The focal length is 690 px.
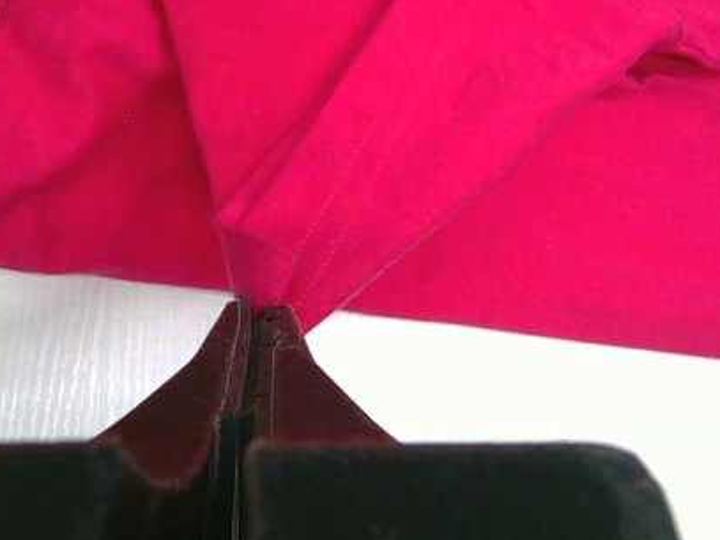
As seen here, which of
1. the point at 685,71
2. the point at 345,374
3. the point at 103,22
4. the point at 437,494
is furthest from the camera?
the point at 685,71

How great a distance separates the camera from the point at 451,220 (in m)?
0.256

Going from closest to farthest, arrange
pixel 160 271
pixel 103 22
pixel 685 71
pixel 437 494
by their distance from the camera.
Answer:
pixel 437 494, pixel 103 22, pixel 160 271, pixel 685 71

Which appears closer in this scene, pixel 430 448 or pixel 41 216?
pixel 430 448

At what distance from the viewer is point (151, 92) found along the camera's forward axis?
201 millimetres

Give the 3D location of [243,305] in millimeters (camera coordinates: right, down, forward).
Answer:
(-24, 7, 138)

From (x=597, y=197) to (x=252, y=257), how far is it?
0.525ft

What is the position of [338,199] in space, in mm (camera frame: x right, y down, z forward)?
(-7, -21, 205)

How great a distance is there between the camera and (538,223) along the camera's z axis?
0.901 ft

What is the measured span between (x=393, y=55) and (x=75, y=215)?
110 millimetres

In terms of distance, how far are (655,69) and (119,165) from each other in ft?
0.722

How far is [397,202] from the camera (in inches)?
8.46

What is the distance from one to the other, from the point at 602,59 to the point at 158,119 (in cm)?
15.5

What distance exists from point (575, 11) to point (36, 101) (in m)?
0.185

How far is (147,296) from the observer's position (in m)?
0.214

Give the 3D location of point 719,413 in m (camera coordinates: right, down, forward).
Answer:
(0.164, 0.065, 0.336)

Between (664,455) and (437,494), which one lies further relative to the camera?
(664,455)

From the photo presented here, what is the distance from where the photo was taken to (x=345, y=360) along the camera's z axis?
0.247 meters

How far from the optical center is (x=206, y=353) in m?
0.110

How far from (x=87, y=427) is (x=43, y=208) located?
6.9 centimetres

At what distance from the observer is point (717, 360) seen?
0.333 m

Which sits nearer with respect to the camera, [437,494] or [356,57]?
[437,494]

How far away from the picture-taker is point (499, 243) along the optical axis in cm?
26.7
